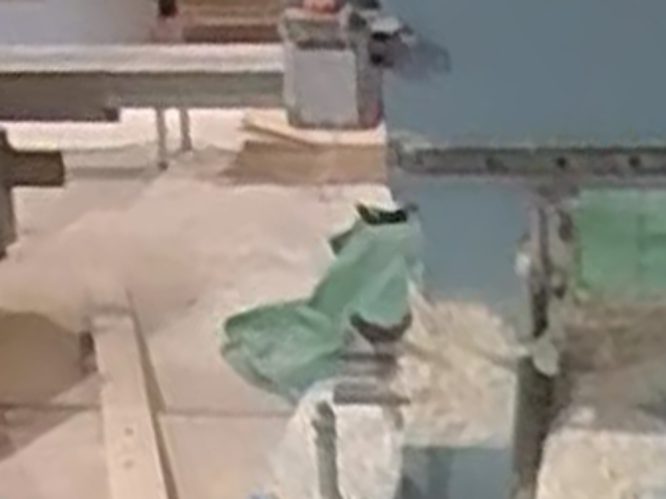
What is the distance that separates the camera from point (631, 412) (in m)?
1.75

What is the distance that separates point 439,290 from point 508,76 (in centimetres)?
27.3

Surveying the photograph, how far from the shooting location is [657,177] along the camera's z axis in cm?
174.3

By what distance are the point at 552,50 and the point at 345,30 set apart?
0.24 meters

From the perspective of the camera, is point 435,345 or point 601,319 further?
point 601,319

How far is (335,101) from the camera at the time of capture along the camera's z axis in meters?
1.80

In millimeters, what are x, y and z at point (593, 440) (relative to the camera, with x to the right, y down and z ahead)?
(280, 205, 1688)

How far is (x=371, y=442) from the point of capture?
68.31 inches

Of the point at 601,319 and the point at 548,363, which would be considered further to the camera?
the point at 601,319

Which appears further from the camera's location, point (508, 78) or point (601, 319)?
point (601, 319)

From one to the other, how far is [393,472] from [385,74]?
0.46 m

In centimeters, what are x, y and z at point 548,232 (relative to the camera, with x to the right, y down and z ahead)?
(23.7, -1.9, 172.0)

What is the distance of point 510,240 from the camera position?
5.751 feet

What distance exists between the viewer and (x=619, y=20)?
1765mm

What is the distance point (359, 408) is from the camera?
1.73 m

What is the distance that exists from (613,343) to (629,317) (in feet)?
0.36

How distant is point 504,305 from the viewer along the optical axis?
5.661 feet

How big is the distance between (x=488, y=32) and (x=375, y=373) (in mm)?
410

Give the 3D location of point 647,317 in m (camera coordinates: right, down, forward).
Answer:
(0.404, 0.088, 2.016)

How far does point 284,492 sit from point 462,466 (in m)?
0.22

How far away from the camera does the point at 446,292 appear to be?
177.0 cm
